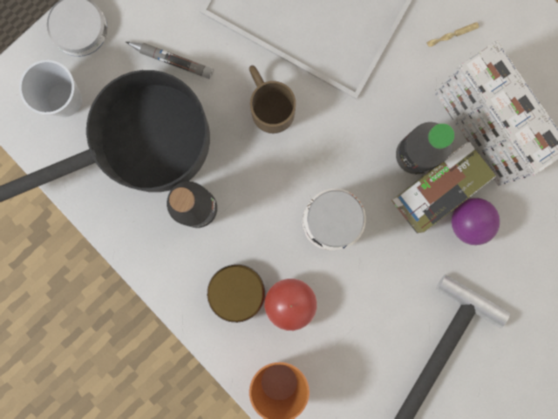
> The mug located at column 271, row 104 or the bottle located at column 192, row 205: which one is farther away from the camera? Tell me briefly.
The mug is the more distant one.
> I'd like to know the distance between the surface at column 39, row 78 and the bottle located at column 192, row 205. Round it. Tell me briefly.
Around 1 ft.
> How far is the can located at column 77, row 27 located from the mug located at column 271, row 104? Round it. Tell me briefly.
Best guess: 1 ft.
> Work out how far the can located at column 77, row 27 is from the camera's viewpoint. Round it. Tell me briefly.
About 4 ft from the camera.
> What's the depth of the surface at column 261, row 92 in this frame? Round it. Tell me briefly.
Depth: 4 ft.
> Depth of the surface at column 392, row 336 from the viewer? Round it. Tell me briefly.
The camera is 5 ft from the surface at column 392, row 336.
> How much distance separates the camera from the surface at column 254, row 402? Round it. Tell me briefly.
4 ft from the camera.
